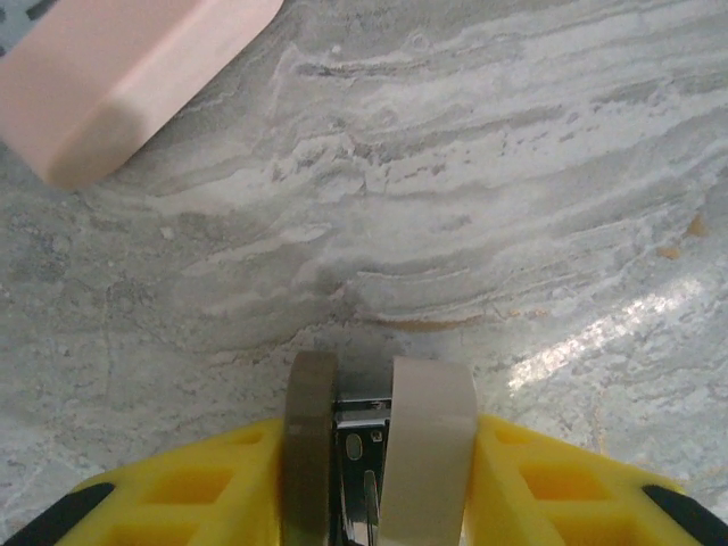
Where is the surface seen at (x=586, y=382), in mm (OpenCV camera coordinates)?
(50, 25, 102)

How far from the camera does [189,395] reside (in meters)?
0.104

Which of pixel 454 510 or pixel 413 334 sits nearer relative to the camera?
pixel 454 510

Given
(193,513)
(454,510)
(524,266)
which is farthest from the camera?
(524,266)

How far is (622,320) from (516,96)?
0.055 m

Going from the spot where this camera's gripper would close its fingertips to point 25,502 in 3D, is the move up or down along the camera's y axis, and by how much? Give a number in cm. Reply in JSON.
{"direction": "down", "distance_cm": 2.1}

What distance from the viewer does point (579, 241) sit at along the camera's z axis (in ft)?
0.319

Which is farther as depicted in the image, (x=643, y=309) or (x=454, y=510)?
(x=643, y=309)

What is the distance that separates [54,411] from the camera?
105 mm

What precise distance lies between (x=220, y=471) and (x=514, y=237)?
7.3 cm

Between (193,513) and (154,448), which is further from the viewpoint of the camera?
(154,448)

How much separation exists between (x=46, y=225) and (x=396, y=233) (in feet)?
0.254

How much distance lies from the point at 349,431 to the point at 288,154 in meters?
0.058

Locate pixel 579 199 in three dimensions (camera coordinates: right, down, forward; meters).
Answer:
(0.045, -0.016, 0.096)

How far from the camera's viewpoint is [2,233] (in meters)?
0.098

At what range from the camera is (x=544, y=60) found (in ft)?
0.300

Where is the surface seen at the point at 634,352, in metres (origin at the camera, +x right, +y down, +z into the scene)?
(0.060, 0.018, 0.101)

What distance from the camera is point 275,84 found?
93 mm

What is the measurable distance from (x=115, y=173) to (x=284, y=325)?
0.049 metres

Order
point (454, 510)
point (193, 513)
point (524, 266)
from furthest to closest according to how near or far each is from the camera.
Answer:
point (524, 266)
point (454, 510)
point (193, 513)

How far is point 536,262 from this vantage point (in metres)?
0.098

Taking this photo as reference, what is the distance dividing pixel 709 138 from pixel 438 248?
2.43 inches

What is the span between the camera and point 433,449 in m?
0.077

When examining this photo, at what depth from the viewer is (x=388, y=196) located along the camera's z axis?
96 millimetres

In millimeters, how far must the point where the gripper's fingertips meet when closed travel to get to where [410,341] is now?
23

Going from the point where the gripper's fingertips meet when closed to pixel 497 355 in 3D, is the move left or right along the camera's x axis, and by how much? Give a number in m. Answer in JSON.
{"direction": "right", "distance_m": 0.028}

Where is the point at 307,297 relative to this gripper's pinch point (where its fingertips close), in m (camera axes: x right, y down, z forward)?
(-0.015, -0.030, 0.007)
